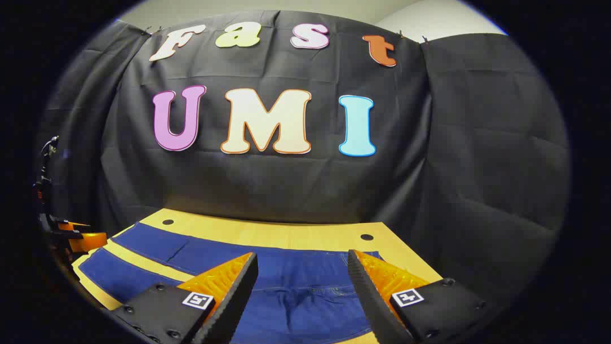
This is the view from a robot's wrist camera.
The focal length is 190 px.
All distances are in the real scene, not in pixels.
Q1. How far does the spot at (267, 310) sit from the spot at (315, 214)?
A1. 0.557 meters

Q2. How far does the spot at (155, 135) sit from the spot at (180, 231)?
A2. 0.524 meters

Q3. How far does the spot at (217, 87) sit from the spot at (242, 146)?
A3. 0.339 meters

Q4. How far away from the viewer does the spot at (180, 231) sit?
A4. 0.524 meters

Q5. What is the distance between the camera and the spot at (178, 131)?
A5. 0.650 meters

